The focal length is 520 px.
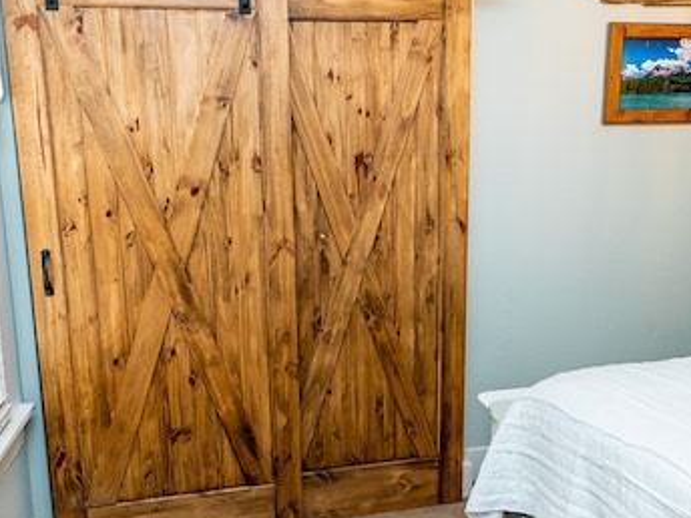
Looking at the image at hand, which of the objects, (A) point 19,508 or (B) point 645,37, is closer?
(A) point 19,508

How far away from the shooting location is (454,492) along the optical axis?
2.29m

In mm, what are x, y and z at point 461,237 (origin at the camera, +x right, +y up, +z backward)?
(443, 88, -2121)

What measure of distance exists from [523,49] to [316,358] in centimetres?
152

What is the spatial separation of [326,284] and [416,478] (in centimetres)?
93

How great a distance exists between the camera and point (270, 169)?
1.81 metres

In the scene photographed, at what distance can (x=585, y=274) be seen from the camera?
8.08 ft

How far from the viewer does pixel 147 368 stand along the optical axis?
5.89 feet

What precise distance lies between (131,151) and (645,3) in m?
2.21

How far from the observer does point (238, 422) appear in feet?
6.31

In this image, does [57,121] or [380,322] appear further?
[380,322]

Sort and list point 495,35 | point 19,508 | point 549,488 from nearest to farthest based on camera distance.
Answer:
point 549,488 < point 19,508 < point 495,35

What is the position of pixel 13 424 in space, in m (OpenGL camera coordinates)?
(-1.13, -0.56, -1.64)

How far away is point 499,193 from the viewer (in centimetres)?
228

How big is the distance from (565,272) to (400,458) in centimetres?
110

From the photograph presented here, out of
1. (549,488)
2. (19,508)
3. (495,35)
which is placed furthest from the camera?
(495,35)

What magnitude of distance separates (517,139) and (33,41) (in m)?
1.87

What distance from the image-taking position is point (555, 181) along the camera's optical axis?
7.67 feet

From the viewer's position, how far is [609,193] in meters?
2.43

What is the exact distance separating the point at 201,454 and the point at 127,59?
1437mm

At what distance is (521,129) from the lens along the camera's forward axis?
2.25 m

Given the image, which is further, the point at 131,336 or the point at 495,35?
the point at 495,35

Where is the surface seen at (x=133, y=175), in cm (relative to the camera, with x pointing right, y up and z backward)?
(-73, 29, -169)
